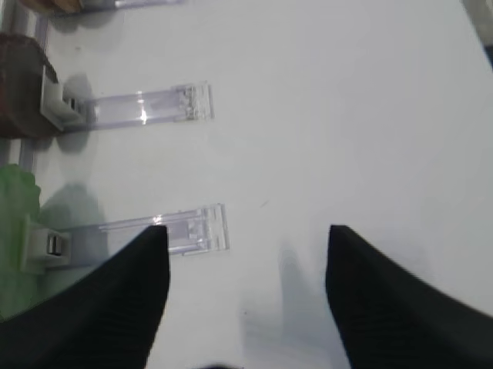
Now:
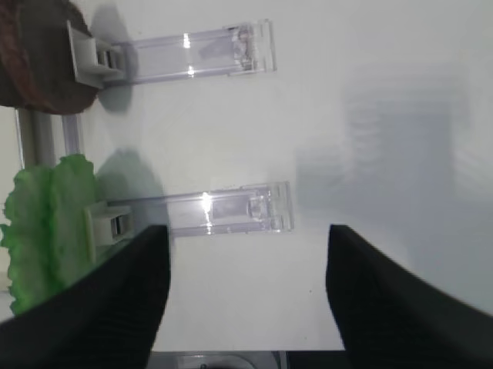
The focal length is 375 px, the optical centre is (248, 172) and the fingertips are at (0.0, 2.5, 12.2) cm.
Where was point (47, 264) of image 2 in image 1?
out of view
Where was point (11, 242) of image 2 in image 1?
out of view
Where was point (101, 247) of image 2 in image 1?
[33, 259]
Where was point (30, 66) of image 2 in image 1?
[5, 83]
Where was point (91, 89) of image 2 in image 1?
[52, 126]
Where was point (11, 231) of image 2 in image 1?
out of view
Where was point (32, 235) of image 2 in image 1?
out of view
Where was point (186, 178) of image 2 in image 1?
[128, 206]
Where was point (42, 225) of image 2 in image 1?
out of view
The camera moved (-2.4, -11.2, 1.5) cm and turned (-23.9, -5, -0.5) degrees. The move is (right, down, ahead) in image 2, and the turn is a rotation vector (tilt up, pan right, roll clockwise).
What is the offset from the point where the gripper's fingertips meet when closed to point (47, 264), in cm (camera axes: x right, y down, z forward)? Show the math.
Match in image 1: out of view, so can't triangulate
Depth: about 21.8 cm
Right of the camera: about -11.5 cm
Down from the camera: about 5.3 cm
From the fingertips = (right, down, depth) - fingertips = (-11.5, 5.3, 21.8) - (0.0, 2.5, 12.2) = (-11.5, 2.8, 9.6) cm
If I closed now, would that point be between the fingertips? no
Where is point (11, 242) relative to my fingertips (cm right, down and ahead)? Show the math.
Match in image 1: out of view, so can't triangulate
Depth: about 20.2 cm
Right of the camera: about -12.6 cm
Down from the camera: about 3.7 cm
From the fingertips = (right, down, depth) - fingertips = (-12.6, 3.7, 20.2) - (0.0, 2.5, 12.2) = (-12.6, 1.2, 8.0) cm
If I closed now, would that point be between the fingertips? no
